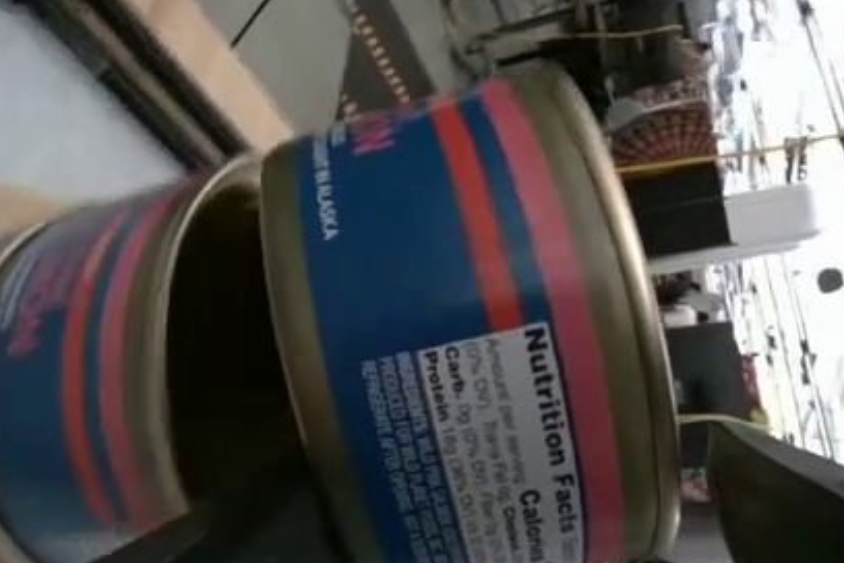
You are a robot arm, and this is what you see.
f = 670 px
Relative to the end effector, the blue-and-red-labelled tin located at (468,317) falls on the left.
